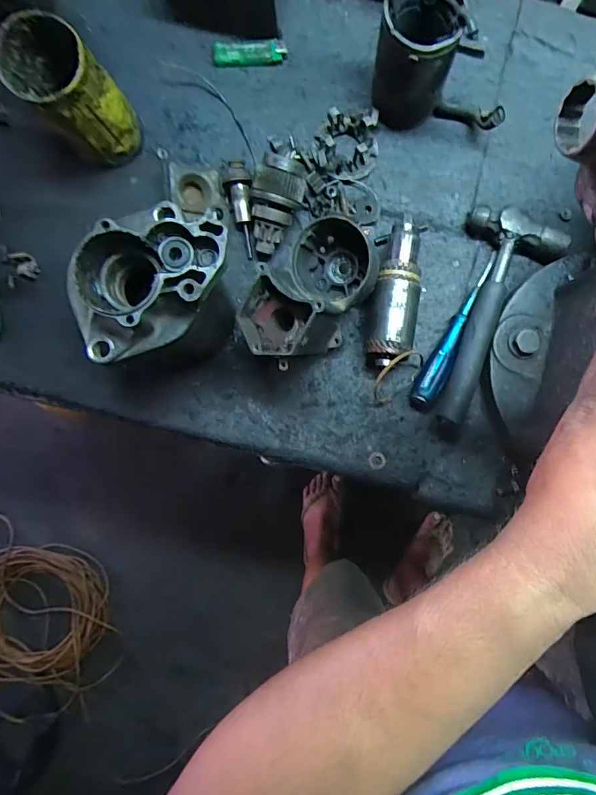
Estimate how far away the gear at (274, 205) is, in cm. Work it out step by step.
Endpoints: (284, 154), (266, 260)
Physical size: about 11.3 cm
Apparent size = sqrt((284 - 266)^2 + (260 - 154)^2) = 108 px
Focal length: about 450 px
Depth = focal length * physical size / apparent size = 450 * 11.3 / 108 = 47.1 cm
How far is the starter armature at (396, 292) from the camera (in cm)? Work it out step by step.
Endpoints: (407, 215), (385, 366)
Physical size: about 15.9 cm
Apparent size = sqrt((407 - 385)^2 + (366 - 215)^2) = 153 px
Depth = focal length * physical size / apparent size = 450 * 15.9 / 153 = 46.8 cm
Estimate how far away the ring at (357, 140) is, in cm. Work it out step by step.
Endpoints: (337, 108), (337, 179)
Physical size: about 7.5 cm
Apparent size = 179 - 108 = 71 px
Depth = focal length * physical size / apparent size = 450 * 7.5 / 71 = 47.5 cm
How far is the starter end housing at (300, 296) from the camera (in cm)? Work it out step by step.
Endpoints: (348, 217), (262, 356)
Physical size: about 15.8 cm
Apparent size = sqrt((348 - 262)^2 + (356 - 217)^2) = 163 px
Depth = focal length * physical size / apparent size = 450 * 15.8 / 163 = 43.6 cm
